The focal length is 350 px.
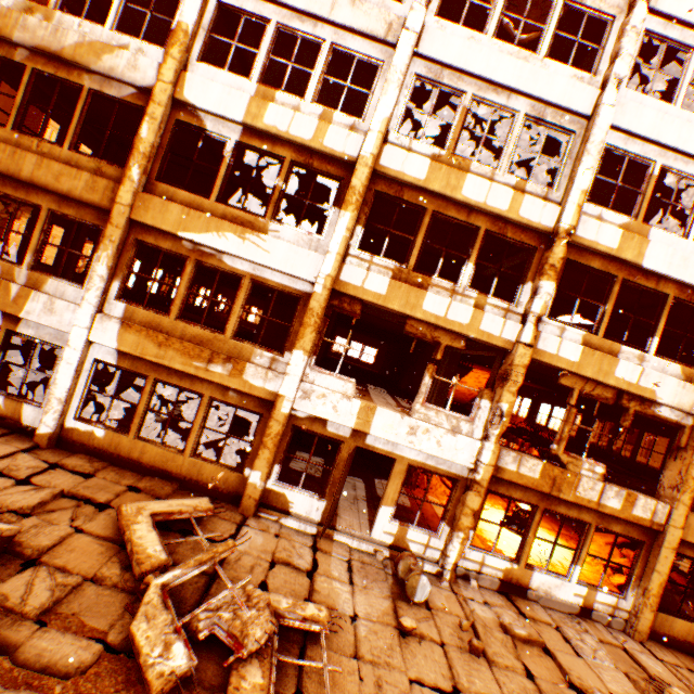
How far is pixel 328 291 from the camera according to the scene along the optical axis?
26.6 ft

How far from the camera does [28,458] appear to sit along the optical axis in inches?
291

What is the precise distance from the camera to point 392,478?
8484mm

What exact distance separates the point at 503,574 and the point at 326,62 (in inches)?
522

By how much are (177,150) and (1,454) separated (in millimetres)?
10151

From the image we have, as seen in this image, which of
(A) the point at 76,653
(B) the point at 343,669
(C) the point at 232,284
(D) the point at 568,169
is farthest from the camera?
(C) the point at 232,284

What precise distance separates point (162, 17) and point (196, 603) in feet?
40.7

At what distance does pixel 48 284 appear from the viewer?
27.0 feet

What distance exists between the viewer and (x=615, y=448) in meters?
32.1

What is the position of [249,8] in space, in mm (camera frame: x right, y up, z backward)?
(-2323, 8110, -8305)

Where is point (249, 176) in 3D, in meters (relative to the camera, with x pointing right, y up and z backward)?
(-3.33, 5.86, -11.91)

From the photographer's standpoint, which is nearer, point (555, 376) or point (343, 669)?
point (343, 669)

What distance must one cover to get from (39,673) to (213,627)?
5.88 feet

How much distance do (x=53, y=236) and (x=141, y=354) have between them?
5435 cm

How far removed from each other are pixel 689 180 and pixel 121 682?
47.7 ft

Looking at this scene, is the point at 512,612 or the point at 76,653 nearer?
the point at 76,653

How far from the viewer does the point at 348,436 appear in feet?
27.7

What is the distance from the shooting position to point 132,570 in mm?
5422

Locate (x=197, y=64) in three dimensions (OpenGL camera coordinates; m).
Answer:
(-3.56, 6.74, -8.28)

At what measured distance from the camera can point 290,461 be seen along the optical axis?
1148cm

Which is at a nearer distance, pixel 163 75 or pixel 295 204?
pixel 163 75

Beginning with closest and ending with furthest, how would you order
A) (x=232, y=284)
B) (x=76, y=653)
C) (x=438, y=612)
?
(x=76, y=653) < (x=438, y=612) < (x=232, y=284)

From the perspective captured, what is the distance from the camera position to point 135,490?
7.54 m
